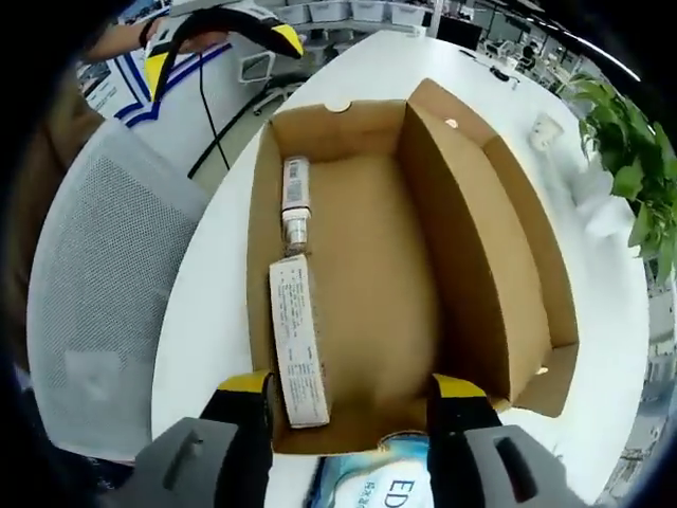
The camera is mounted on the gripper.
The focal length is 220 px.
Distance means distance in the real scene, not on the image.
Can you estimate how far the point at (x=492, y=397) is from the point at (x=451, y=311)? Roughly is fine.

approx 9 centimetres

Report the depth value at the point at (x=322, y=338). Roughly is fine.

It's roughly 19 centimetres from the lens.

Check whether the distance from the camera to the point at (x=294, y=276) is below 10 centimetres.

nope

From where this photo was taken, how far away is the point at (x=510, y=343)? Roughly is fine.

11 centimetres.

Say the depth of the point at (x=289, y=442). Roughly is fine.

It's 10 centimetres away.

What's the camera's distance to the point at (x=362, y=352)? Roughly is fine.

19 centimetres from the camera.

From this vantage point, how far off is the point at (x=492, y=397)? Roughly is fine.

I'd say 11 centimetres.

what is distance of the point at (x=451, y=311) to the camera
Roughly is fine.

Estimated at 18 centimetres.

